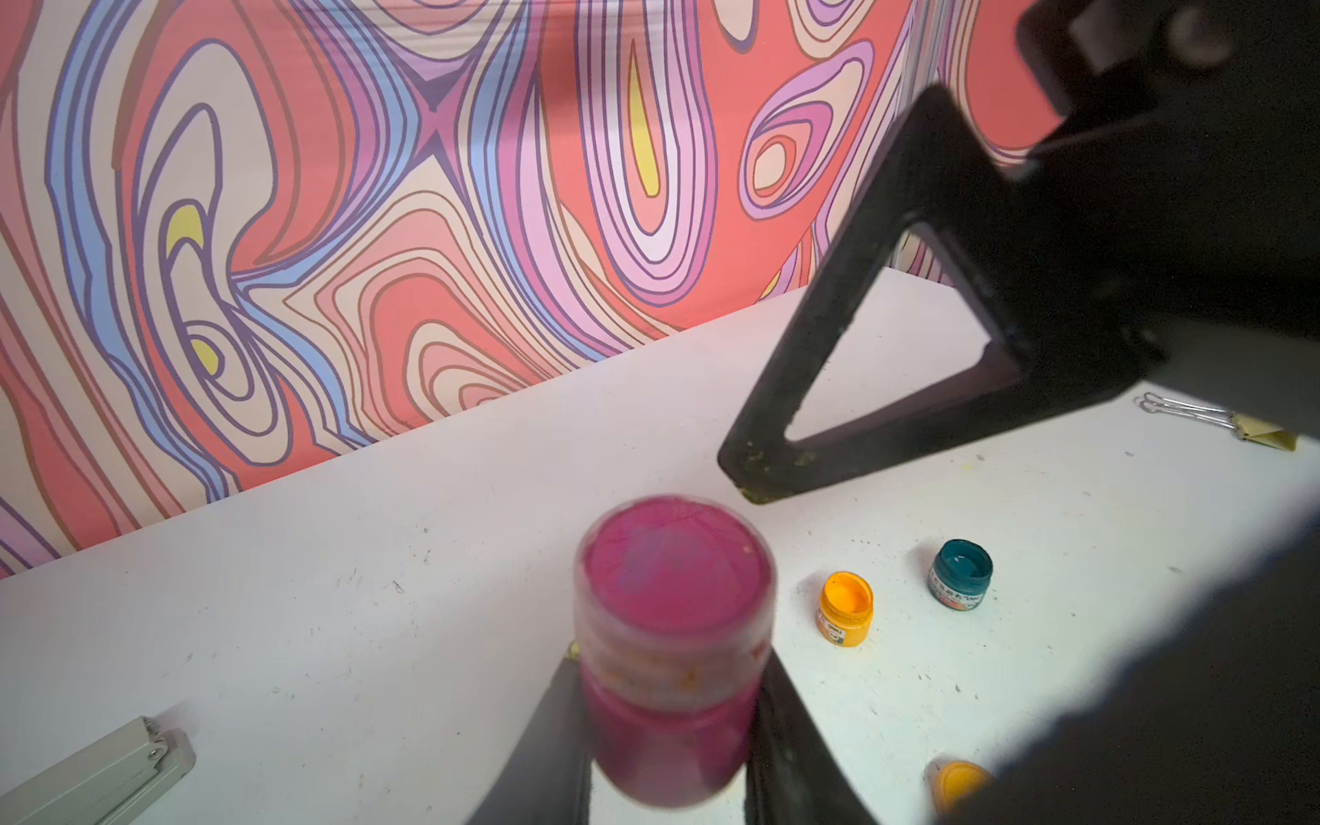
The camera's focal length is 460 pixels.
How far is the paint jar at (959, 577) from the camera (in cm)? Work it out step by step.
Physical size ≈ 4.3 cm
Edge pixels: (947, 606), (974, 543)
Apparent size = √((974 − 947)² + (606 − 543)²) = 69 px
Distance = focal length × physical size / apparent size = 460 × 4.3 / 69 = 28.7 cm
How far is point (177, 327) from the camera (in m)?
0.405
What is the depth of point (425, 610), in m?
0.346
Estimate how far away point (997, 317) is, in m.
0.092
